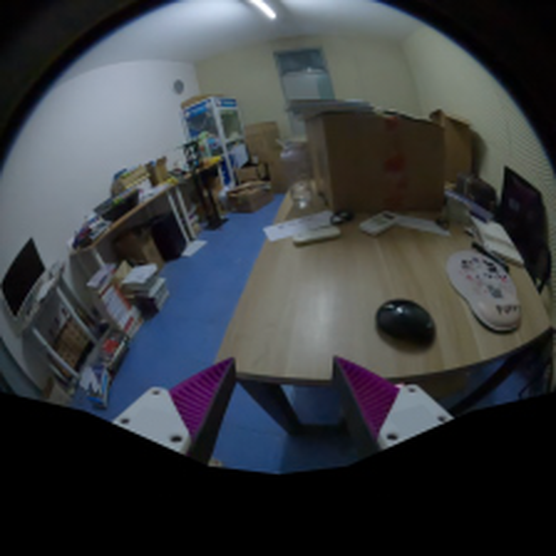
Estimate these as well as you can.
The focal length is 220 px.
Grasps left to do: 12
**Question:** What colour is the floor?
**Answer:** Blue

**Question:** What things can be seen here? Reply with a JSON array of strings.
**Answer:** ["wooden desk", "computer mouse", "mouse pad", "cardboard box", "monitor", "papers", "books", "shelf", "ceiling light", "gripper fingers"]

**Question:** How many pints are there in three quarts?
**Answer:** Six pints

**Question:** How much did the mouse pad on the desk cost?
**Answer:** The photo can't show what the mouse pad cost.

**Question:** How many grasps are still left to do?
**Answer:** 12 grasps

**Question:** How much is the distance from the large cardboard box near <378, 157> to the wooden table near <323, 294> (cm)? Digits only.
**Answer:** 43.5

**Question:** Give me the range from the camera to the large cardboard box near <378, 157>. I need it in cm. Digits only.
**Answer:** 49.8

